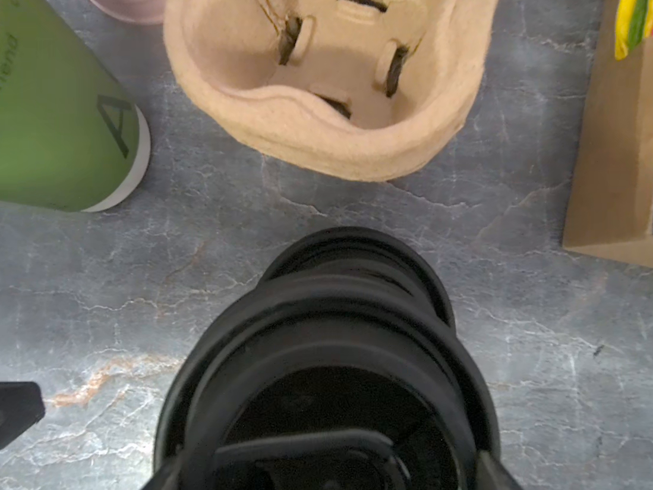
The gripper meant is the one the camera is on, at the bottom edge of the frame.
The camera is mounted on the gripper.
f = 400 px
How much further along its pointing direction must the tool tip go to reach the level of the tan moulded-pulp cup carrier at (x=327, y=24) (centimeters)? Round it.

13 centimeters.

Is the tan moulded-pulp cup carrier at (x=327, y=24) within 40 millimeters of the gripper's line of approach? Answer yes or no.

No.

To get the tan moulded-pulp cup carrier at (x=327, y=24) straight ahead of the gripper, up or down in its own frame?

Up.

